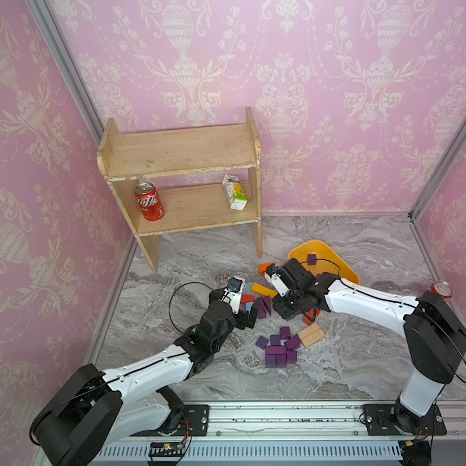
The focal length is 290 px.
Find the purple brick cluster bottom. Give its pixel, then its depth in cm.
(280, 352), 85.6 cm
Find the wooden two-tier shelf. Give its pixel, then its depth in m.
(187, 207), 0.959 m
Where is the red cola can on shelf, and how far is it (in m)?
(146, 197), 0.840 m
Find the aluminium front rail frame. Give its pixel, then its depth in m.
(240, 435), 0.741 m
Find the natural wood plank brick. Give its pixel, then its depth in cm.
(309, 336), 88.3 cm
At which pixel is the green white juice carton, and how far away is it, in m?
(234, 191), 0.924 m
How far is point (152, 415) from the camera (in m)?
0.596
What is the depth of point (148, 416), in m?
0.582
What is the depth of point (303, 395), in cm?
79.3
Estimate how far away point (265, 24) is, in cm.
74.2
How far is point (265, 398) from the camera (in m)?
0.792
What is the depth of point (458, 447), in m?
0.729
